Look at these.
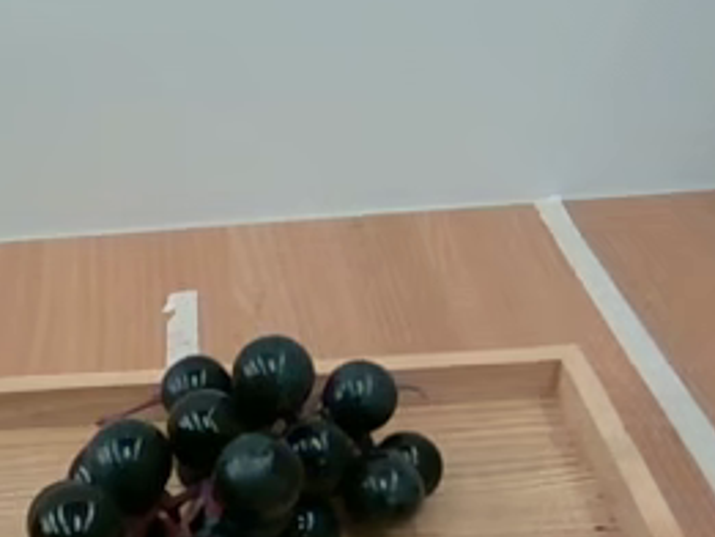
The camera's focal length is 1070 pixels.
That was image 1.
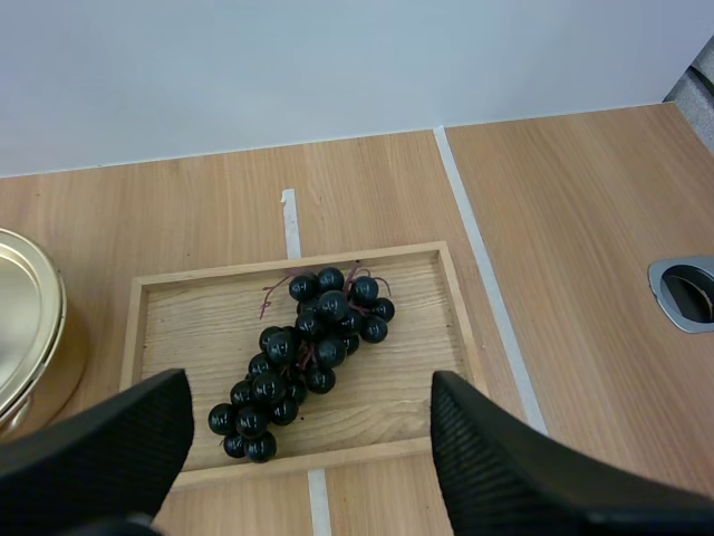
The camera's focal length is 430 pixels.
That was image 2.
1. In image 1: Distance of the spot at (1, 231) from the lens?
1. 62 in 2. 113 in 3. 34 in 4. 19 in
4
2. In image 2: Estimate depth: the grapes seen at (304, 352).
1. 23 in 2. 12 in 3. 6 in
2
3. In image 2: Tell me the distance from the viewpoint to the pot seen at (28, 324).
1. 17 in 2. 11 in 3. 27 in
2
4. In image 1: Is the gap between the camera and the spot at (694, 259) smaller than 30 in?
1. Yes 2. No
1
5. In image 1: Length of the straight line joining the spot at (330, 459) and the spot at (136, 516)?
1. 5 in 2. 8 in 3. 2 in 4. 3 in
3
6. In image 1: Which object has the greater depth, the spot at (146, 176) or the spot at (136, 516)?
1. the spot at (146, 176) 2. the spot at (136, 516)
1
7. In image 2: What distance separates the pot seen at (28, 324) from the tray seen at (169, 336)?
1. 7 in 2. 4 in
2
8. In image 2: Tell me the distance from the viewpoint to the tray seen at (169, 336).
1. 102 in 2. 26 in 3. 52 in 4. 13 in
4
